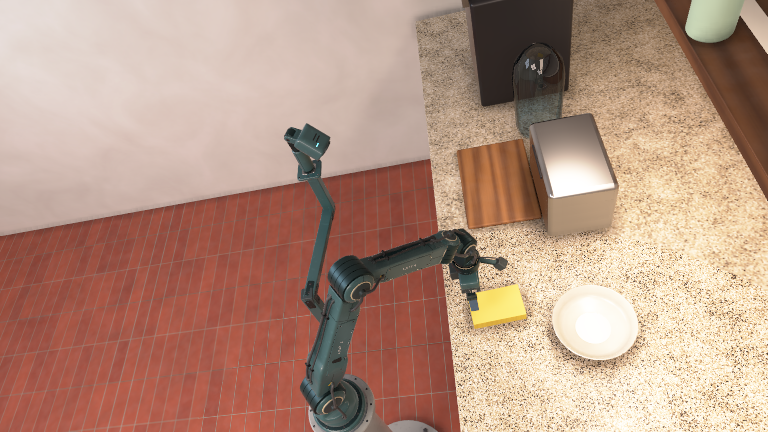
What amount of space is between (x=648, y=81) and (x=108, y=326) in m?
2.787

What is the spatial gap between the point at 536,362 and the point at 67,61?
7.678 feet

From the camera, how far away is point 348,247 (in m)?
2.806

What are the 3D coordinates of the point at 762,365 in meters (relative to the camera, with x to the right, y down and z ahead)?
(0.870, 0.344, 1.240)

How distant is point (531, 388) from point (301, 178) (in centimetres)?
77.7

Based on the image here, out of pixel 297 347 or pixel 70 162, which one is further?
pixel 70 162

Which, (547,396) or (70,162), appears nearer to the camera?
(547,396)

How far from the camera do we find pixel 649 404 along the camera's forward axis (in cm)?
124.8

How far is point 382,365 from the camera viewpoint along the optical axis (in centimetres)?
239.9

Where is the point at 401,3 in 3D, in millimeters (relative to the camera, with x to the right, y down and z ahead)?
(73, -881, 2235)

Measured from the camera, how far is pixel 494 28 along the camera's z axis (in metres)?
1.638

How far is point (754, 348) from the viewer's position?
1.264 metres

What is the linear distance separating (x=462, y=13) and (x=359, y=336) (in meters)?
1.492

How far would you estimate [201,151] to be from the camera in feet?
9.555

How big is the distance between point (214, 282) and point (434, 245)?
6.604 ft

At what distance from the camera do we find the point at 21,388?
277.8cm

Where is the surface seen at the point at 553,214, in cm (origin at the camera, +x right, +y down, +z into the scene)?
(45.7, -0.4, 145.5)

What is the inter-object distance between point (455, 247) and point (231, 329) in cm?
182.9

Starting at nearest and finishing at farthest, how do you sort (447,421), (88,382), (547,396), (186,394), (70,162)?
(547,396), (447,421), (186,394), (88,382), (70,162)

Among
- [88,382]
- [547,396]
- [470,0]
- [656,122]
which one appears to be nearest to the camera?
[547,396]

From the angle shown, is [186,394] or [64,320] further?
[64,320]

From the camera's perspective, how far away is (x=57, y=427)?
2600 millimetres

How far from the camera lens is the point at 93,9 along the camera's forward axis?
221.1 cm
